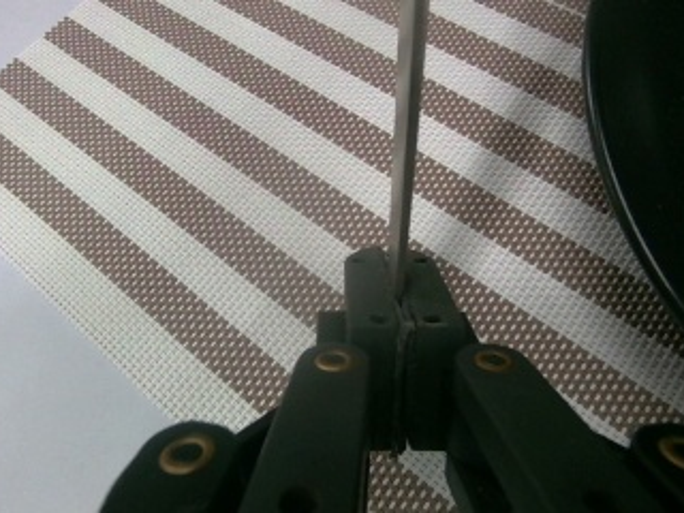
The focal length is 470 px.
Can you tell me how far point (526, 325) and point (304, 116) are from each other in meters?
0.08

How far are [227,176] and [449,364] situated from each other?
0.298ft

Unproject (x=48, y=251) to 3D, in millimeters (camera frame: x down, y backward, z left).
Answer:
(-1, -129, 82)

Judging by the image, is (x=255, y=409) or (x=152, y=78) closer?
(x=255, y=409)

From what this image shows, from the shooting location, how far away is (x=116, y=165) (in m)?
0.14

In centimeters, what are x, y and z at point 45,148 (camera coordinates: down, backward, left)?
(-3.3, -14.2, 9.2)

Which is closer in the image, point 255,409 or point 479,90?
point 255,409

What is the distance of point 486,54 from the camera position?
0.14 metres

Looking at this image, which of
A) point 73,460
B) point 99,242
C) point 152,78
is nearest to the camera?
point 73,460

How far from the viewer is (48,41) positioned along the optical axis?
15.9 centimetres

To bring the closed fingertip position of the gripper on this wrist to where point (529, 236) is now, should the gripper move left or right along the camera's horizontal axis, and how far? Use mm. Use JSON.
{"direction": "right", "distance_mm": 38}

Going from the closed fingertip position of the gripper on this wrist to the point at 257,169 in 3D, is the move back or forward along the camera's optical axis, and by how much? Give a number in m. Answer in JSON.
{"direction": "forward", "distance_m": 0.018}

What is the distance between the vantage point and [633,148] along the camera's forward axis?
0.10 meters

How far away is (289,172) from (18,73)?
105mm

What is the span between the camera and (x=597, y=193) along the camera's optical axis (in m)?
0.12

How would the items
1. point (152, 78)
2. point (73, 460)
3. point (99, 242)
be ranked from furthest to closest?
point (152, 78) > point (99, 242) > point (73, 460)

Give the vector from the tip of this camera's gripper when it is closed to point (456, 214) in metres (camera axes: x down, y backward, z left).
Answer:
(-0.018, -0.008, -0.021)

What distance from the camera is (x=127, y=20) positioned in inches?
6.26

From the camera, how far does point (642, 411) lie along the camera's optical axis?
10.1 cm

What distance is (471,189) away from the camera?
0.12 m

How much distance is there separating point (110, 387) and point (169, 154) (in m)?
0.07

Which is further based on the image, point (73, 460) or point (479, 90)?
point (479, 90)

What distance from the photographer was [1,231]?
0.436 feet

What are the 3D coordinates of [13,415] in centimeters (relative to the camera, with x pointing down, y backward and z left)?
(3.9, -11.3, 8.1)

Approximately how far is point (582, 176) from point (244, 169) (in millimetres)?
92

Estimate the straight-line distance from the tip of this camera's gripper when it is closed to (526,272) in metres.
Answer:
0.04
